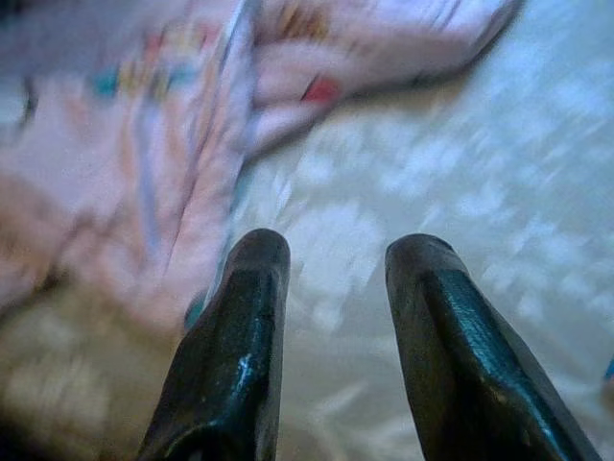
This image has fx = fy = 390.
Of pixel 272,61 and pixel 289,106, pixel 272,61 is higher.
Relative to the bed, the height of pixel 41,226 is 2.1 in.
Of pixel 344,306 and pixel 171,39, pixel 171,39 is higher.
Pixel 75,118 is 2.8 in above the bed.
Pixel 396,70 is 1.2 in above the bed.
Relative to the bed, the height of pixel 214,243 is 0.7 in.
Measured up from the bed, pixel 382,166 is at 0.0 in.
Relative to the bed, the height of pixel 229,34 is 4.0 in.
